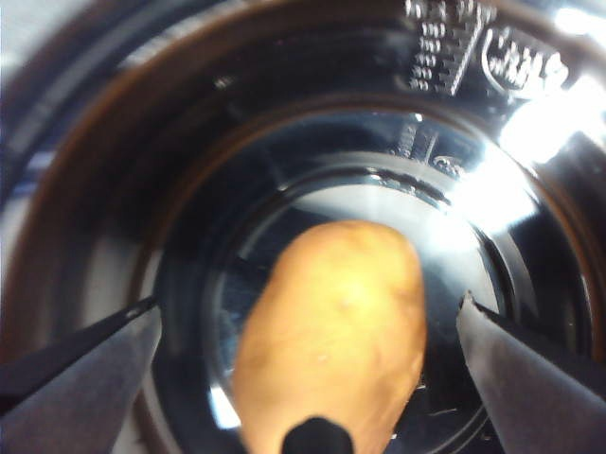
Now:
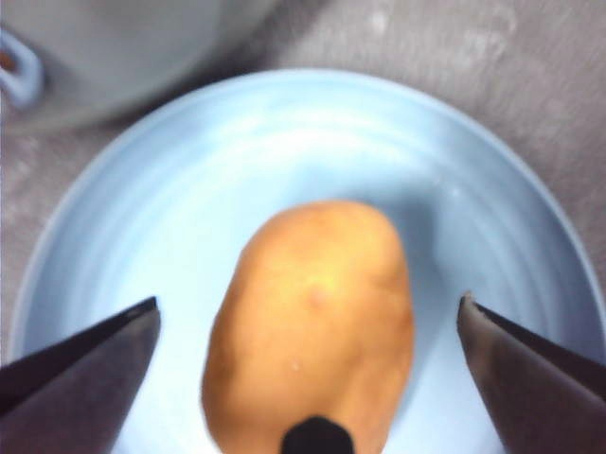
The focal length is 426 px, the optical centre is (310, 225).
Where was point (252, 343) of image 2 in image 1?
moved
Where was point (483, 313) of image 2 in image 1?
on the gripper
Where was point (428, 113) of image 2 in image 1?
out of view
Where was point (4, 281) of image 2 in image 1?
out of view
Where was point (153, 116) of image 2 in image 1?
out of view
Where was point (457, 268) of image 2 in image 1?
out of view
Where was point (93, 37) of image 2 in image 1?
out of view
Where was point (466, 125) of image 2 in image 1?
out of view
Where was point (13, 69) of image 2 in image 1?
out of view
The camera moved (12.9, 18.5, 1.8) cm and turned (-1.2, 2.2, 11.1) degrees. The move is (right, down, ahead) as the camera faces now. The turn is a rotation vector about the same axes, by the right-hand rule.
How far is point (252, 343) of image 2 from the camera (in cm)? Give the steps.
Same point in image 1: it moved, so can't triangulate
Estimated depth ≈ 11.1 cm
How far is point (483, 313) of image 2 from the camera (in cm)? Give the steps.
Same point in image 1: it moves with the camera, so can't triangulate
Estimated depth ≈ 11.9 cm
